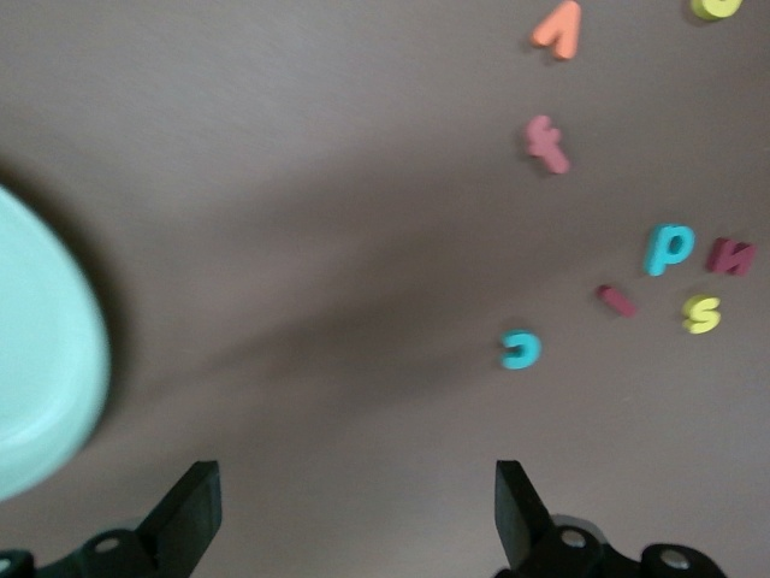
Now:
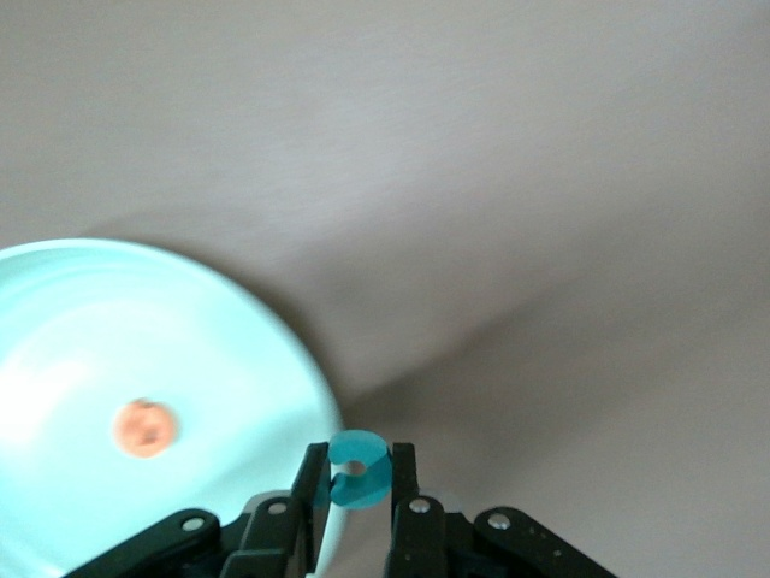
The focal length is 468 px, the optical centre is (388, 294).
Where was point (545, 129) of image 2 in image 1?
[320, 87]
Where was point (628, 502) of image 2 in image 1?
[368, 406]
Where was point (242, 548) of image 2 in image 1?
on the gripper
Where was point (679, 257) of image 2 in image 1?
[424, 215]
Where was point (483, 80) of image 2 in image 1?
[266, 31]
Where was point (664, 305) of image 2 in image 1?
[409, 253]
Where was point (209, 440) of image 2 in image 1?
out of view
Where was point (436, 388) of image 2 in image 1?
[210, 299]
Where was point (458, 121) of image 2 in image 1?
[241, 65]
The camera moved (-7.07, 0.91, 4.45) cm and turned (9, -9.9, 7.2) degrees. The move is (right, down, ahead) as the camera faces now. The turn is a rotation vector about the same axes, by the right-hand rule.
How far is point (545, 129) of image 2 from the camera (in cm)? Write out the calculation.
In image 1: (320, 87)
Lens distortion: small
Corrected for the turn = (320, 87) rotated by (-9, 9.9, -7.2) degrees = (383, 176)
Disparity in x = 383 - 545 = -162 px
Pixels from centre = 383 - 388 = -5 px
Depth = (focal length · move right - pixels from centre · move ahead) / disparity = (468 · (-7.07) - (-5) · 4.45) / (-162) = (-3308.76 - (-22.25)) / (-162) = -3286.51 / (-162) = 20.3 cm
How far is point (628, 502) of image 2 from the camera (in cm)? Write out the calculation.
In image 1: (368, 406)
Lens distortion: small
Corrected for the turn = (368, 406) rotated by (-9, 9.9, -7.2) degrees = (470, 486)
Disparity in x = 470 - 628 = -158 px
Pixels from centre = 470 - 388 = 82 px
Depth = (focal length · move right - pixels from centre · move ahead) / disparity = (468 · (-7.07) - 82 · 4.45) / (-158) = (-3308.76 - 364.9) / (-158) = -3673.66 / (-158) = 23.3 cm
